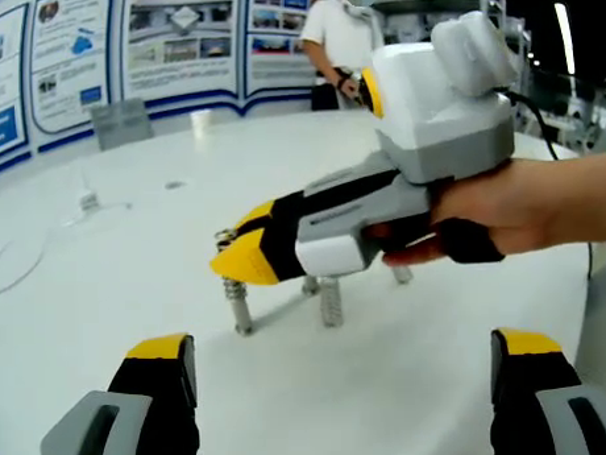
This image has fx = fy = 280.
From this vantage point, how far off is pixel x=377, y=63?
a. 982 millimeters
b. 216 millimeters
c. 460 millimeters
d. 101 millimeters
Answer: d. 101 millimeters
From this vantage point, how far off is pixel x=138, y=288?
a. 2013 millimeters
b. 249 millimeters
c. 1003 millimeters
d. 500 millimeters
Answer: b. 249 millimeters
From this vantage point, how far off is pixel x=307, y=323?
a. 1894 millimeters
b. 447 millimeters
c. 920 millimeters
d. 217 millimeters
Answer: d. 217 millimeters
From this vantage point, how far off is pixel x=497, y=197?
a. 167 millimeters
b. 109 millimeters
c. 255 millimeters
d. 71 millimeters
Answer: b. 109 millimeters
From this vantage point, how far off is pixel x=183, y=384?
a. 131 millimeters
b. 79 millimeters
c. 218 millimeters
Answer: b. 79 millimeters
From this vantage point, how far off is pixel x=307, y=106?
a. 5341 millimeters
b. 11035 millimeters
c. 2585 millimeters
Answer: c. 2585 millimeters
